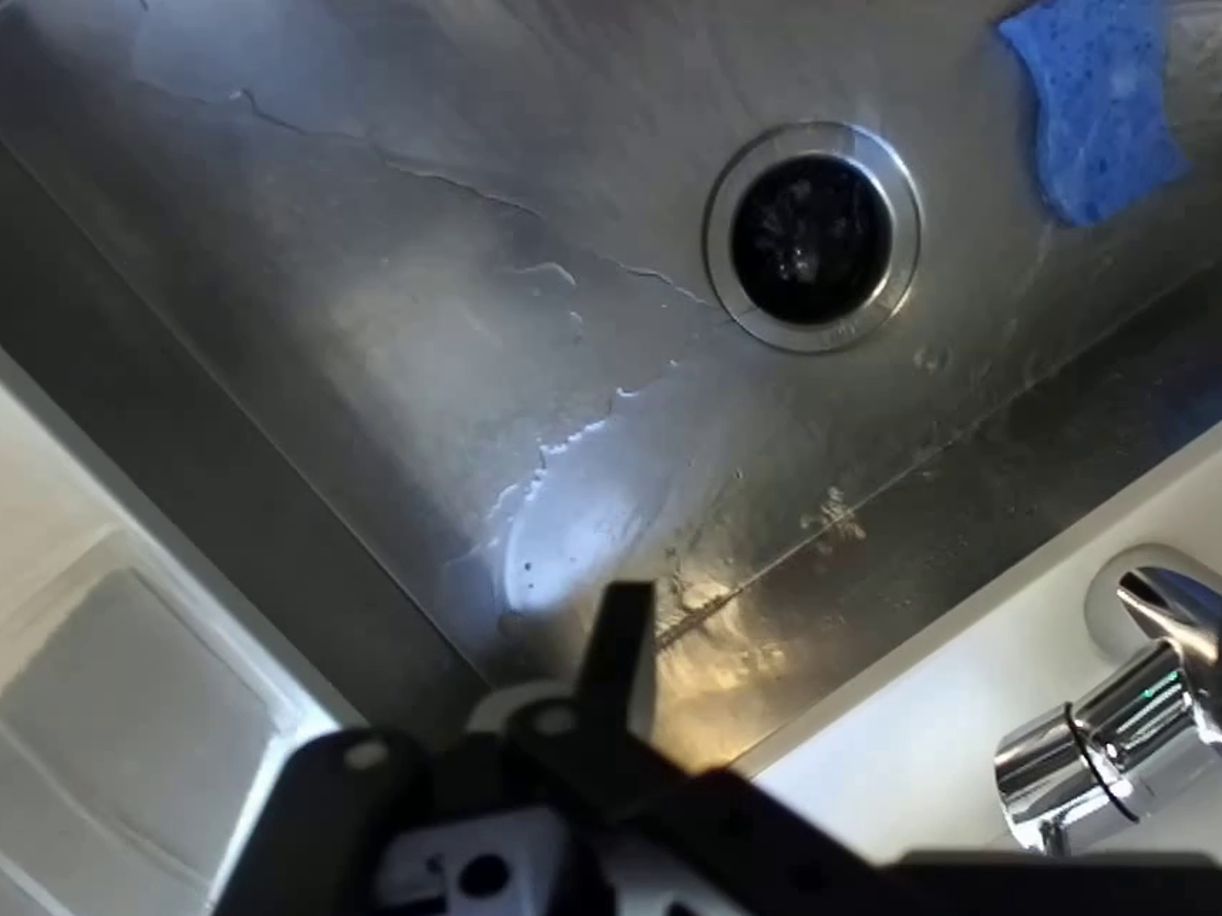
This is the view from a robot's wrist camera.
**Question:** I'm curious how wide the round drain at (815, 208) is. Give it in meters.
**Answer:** 0.113 meters

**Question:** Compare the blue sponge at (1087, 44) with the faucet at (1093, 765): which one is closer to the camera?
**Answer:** the faucet

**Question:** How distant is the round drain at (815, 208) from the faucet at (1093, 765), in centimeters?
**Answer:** 31.2 centimeters

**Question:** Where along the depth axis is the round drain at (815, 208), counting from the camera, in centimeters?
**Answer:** 53.9 centimeters

